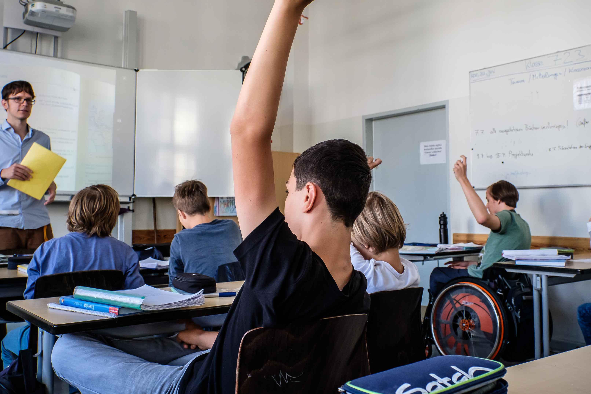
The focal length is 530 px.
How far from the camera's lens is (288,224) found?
3.48ft

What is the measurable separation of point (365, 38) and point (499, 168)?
2.04 m

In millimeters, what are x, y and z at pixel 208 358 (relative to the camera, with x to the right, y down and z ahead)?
(-165, 305, 1020)

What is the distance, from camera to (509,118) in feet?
13.7

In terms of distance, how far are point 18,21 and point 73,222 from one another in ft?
9.88

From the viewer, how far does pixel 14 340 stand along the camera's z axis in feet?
7.25

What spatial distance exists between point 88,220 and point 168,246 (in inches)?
107

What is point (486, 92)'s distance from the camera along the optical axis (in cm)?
432

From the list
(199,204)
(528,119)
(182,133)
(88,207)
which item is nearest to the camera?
(88,207)

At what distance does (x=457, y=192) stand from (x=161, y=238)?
2754 millimetres

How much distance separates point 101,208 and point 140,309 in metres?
0.82

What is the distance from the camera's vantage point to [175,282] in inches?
73.2

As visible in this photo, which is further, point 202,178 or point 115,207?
point 202,178

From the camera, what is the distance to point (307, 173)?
3.46 ft

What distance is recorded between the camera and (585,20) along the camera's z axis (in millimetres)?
3712

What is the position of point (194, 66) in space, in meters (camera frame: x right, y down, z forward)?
(-1.03, -1.33, 5.37)

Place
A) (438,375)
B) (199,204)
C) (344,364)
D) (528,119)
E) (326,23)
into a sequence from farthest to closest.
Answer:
(326,23)
(528,119)
(199,204)
(344,364)
(438,375)

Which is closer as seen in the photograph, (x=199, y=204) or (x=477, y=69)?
(x=199, y=204)

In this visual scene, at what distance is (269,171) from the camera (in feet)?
2.91

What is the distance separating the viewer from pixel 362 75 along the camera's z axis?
5.45 m

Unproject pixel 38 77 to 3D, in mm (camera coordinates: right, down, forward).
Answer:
(-2111, -986, 4366)

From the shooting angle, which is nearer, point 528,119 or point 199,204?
point 199,204

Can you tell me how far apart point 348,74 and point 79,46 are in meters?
2.64
